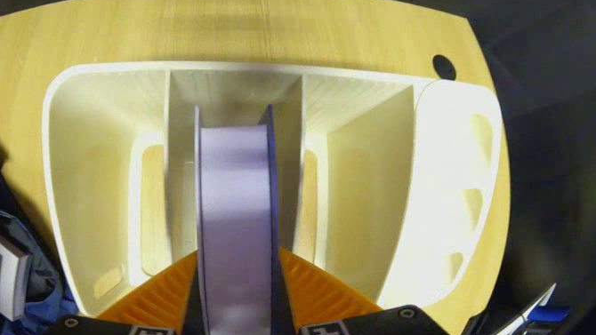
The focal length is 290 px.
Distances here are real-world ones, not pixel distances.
The vector from the spot at pixel (x=118, y=126) to the spot at pixel (x=26, y=187) has a length of 7.8in.
Between the spot at pixel (x=118, y=126) and the cream plastic bookshelf at (x=86, y=179), the one that lies farther from the camera is the spot at pixel (x=118, y=126).
Measured from the camera, the spot at pixel (x=26, y=187) is 10.0in away.
The spot at pixel (x=375, y=45) is farther from the camera than the spot at pixel (x=203, y=239) by 10.1in.
Looking through the camera, the spot at pixel (x=402, y=227) is about 8.2in away.
